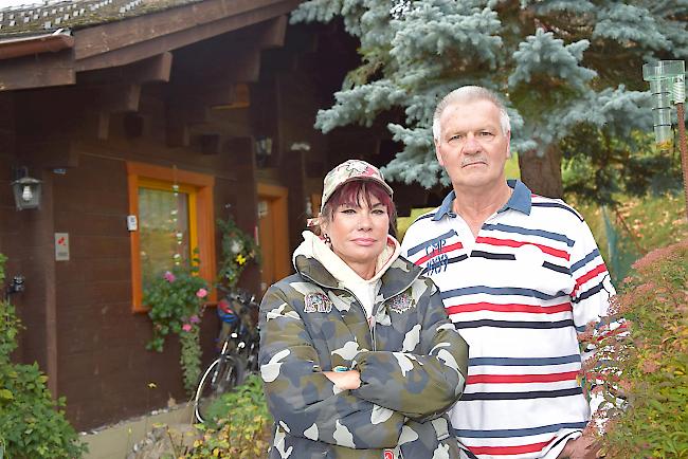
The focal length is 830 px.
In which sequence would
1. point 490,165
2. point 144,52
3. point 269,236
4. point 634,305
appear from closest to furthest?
point 634,305 → point 490,165 → point 144,52 → point 269,236

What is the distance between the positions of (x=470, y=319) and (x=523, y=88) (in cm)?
390

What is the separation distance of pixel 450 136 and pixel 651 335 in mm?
867

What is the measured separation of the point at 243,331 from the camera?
24.2ft

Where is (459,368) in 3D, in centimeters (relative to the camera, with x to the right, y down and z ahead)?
(31, 37, 220)

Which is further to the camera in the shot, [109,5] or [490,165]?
[109,5]

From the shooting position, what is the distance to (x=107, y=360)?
21.0ft

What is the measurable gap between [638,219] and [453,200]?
1645 centimetres

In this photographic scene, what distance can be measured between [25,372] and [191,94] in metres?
2.99

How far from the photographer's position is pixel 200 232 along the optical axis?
795 centimetres

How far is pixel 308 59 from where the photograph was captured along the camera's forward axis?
32.4 feet

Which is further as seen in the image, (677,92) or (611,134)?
(611,134)

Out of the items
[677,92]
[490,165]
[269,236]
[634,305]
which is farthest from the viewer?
[269,236]

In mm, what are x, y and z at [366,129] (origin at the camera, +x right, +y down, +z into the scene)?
(272, -1194, 9930)

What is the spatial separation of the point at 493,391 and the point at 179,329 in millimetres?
5011

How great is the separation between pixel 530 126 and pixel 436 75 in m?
0.75

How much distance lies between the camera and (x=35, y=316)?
5.72 metres

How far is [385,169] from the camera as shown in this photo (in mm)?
5969

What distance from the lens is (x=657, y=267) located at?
2.08 meters

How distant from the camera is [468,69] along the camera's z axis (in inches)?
236

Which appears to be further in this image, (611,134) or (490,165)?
(611,134)

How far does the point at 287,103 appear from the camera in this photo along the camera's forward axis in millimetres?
9531

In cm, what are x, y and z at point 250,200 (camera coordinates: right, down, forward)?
(-95, -30, 844)
